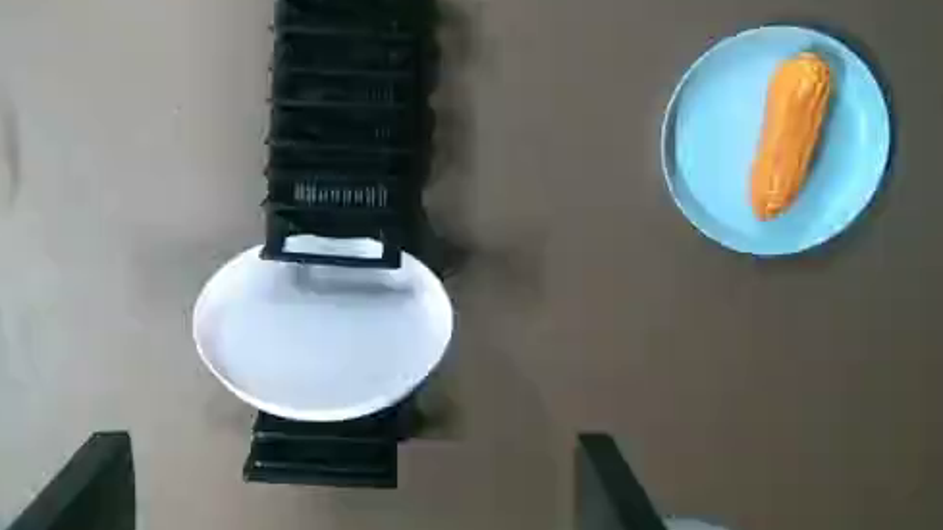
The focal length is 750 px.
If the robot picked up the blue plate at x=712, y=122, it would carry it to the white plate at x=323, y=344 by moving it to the left in the frame.
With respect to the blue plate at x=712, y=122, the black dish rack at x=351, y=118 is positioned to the left in the frame.
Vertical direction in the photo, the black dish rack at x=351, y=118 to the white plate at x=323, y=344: down.
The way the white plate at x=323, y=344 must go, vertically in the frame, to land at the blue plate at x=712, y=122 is up.
